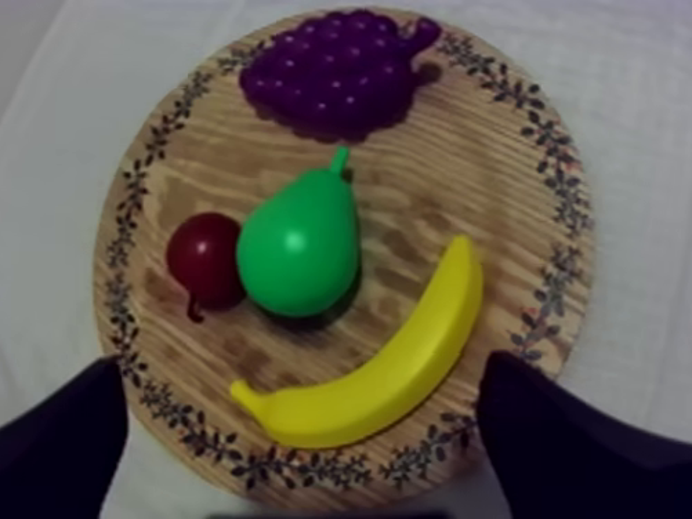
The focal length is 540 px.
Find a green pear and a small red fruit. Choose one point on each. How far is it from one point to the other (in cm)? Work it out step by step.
Green pear: pixel (301, 246), depth ≈ 27.0 cm
Small red fruit: pixel (203, 260), depth ≈ 30.4 cm
Offset in the image plane ≈ 5.6 cm
Depth offset = 30.4 − 27.0 = 3.4 cm
Distance = √(offset in the image plane² + depth offset²) = √(5.6² + 3.4²) = 6.6 cm
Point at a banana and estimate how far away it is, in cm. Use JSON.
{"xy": [387, 360], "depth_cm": 25.8}
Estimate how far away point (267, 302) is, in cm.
28.2
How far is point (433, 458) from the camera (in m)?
0.27
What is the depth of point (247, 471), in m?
0.30
